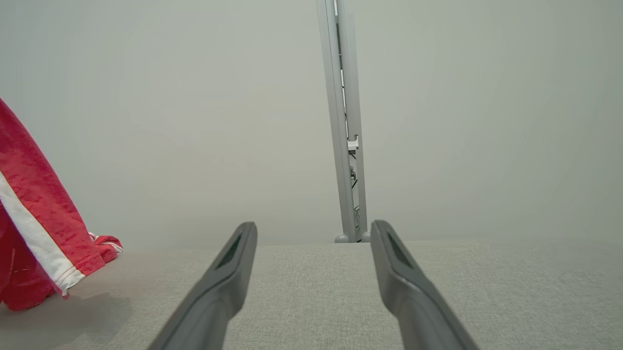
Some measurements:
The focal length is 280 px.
> Checking: how far is the spot at (296, 131) from my camera right now?
In this image, the depth of the spot at (296, 131) is roughly 0.677 m.
> Depth of the spot at (369, 107) from the viewer?
The depth of the spot at (369, 107) is 0.640 m.
> Judging by depth only, is the spot at (295, 218) nearer to the viewer than the spot at (301, 28)?
No.
> Need depth of the spot at (150, 230) from the camera.
Along the camera's viewing axis, the spot at (150, 230) is 0.833 m out.
> Where along the depth axis is the spot at (511, 123), counting from the camera?
Measured from the camera, the spot at (511, 123) is 0.584 m away.
> Can you tell how far the spot at (510, 204) is from the camera?
From where the picture was taken, the spot at (510, 204) is about 0.636 m away.
